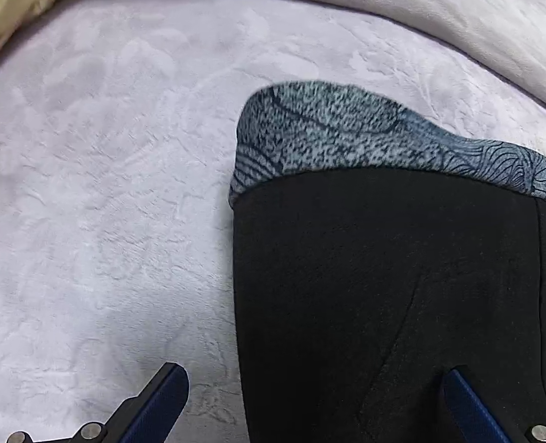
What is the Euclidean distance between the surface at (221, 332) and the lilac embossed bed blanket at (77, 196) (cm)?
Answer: Roughly 10.7 centimeters in a straight line.
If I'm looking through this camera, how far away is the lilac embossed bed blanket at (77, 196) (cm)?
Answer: The lilac embossed bed blanket at (77, 196) sits about 14.3 centimeters away.
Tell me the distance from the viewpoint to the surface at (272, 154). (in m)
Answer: It's 0.129 meters away.
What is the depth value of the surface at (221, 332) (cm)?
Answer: About 14.1 centimeters from the camera.
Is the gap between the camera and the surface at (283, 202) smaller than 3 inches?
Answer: No.
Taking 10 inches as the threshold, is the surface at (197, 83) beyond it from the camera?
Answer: No.
